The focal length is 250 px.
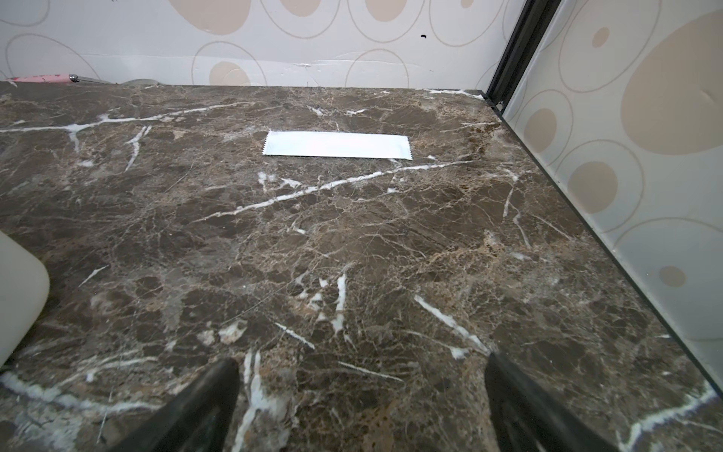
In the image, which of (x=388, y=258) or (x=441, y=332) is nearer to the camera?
(x=441, y=332)

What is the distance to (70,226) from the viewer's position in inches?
7.73

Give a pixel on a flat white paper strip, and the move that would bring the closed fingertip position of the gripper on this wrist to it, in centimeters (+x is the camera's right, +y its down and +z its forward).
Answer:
(337,144), offset (-2.6, -13.4, 18.7)

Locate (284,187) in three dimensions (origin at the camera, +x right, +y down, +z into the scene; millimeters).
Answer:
(-72, -33, 239)

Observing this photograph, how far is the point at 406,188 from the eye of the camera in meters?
0.25

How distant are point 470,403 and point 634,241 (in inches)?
10.24

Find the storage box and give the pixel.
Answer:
(19,289)

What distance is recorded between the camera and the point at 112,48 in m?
0.34

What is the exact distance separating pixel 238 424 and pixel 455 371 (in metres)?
0.13

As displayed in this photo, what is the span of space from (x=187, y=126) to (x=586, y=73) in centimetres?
47.2

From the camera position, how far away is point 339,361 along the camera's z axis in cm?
15.5

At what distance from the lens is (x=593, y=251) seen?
8.60 inches

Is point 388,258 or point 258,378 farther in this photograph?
point 388,258

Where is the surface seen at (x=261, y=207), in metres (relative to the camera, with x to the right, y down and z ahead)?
(-0.086, -0.014, 0.222)

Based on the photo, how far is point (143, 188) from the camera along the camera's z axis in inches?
8.87

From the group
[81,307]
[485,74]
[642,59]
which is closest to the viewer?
[81,307]

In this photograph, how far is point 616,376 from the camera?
16.1cm

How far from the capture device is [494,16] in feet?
1.18

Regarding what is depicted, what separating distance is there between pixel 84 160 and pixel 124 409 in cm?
22.8
